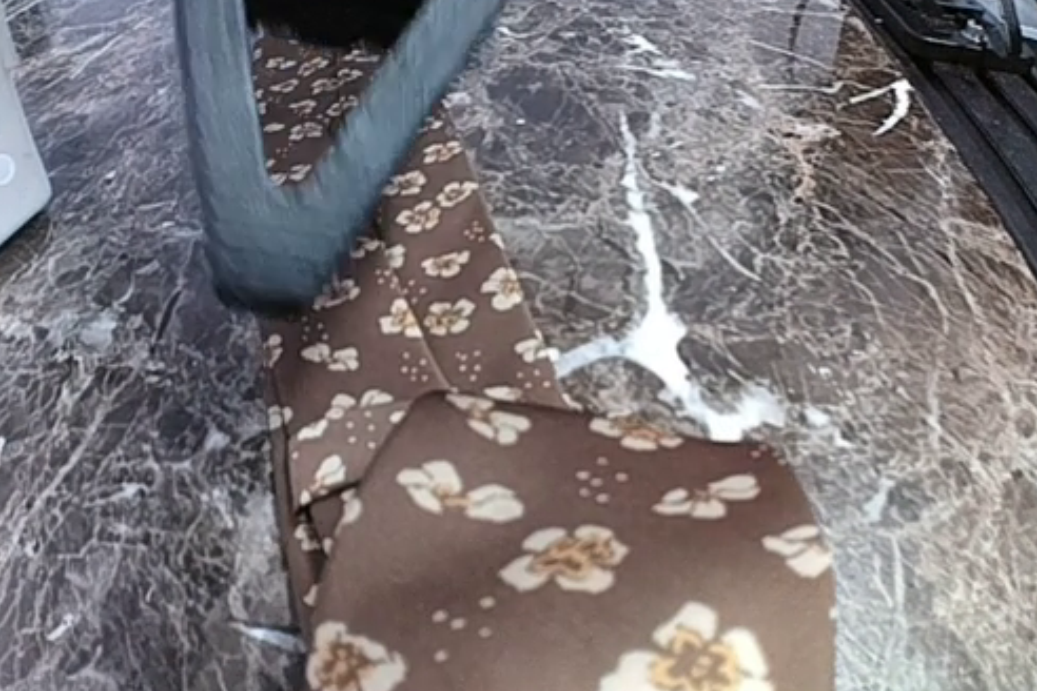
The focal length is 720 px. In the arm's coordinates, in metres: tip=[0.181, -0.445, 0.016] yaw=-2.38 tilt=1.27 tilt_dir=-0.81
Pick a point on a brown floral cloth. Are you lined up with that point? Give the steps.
Brown floral cloth: pixel (544, 586)
Going straight down, the gripper lands at: (532, 657)
Offset right in the picture ≈ 0.001 m
Offset up in the picture ≈ -0.009 m, ignoring height (the point only appears above the landing spot because of the viewpoint)
Picture right, in the arm's axes = (cos(yaw), sin(yaw)) = (cos(-2.38), sin(-2.38)) = (-0.724, -0.690)
Picture up, in the arm's axes = (-sin(yaw), cos(yaw)) = (0.690, -0.724)
Move = offset right × picture right + offset up × picture up = 0.001 × (-0.724, -0.690) + (-0.009) × (0.690, -0.724) = (-0.007, 0.006) m
Target = tip + move = (0.181, -0.445) + (-0.007, 0.006) = (0.174, -0.439) m
Length of the move = √((-0.007)² + 0.006²) = 0.009 m
Lined up (within 0.02 m)? 0.009 < 0.02, so yes
